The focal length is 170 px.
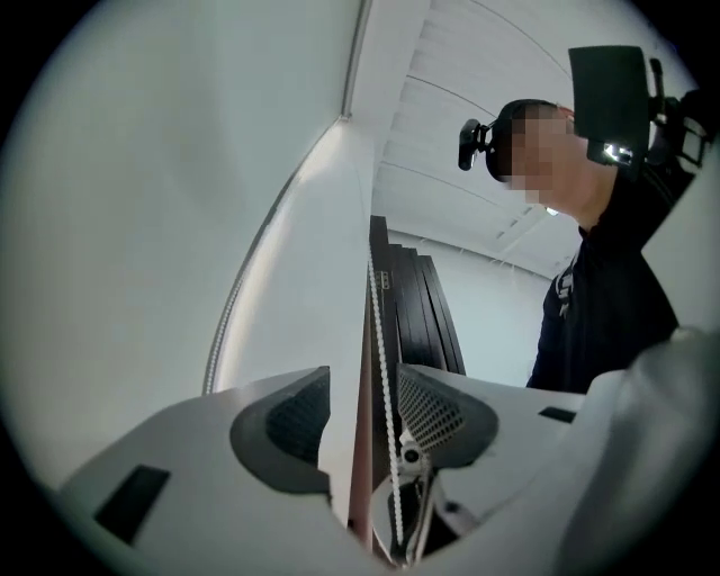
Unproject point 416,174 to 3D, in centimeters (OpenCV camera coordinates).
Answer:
(50.3, -102.0, 134.0)

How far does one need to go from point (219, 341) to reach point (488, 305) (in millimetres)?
2323

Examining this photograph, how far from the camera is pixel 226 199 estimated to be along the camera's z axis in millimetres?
215

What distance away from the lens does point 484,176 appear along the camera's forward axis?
121.3cm

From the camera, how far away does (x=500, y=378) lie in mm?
1394

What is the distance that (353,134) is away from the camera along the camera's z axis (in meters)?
0.687

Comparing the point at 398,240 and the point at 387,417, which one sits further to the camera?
the point at 398,240

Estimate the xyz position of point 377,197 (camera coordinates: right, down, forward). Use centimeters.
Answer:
(16.1, -90.2, 158.7)

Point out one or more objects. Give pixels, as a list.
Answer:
- chain (384, 372)

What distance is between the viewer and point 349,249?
373mm

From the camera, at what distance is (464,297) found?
1709 millimetres

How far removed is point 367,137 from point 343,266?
30.96 inches

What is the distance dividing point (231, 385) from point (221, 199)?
30.1 cm

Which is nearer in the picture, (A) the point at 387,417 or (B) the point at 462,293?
(A) the point at 387,417

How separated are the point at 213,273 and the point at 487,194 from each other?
6.936 ft

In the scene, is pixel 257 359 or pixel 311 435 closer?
pixel 311 435

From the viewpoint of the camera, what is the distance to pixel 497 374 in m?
1.411

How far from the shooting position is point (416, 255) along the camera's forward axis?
2.073ft
